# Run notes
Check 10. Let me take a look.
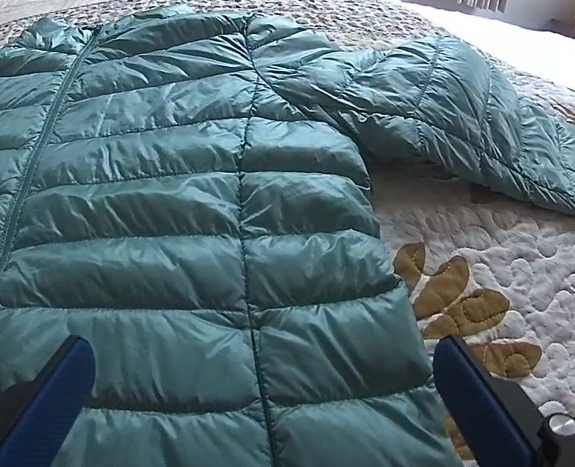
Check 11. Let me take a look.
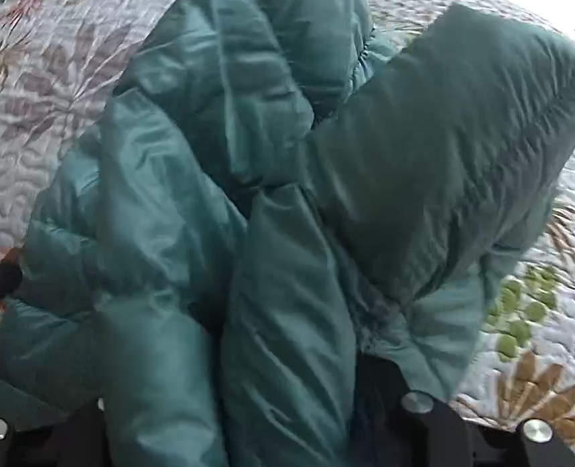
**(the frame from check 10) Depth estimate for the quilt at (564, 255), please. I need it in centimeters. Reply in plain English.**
The quilt at (564, 255) sits 25.2 cm from the camera.

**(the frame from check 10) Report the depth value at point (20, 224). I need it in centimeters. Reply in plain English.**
The depth of point (20, 224) is 21.2 cm.

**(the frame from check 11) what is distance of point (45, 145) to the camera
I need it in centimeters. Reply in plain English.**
The distance between the lens and point (45, 145) is 32.8 cm.

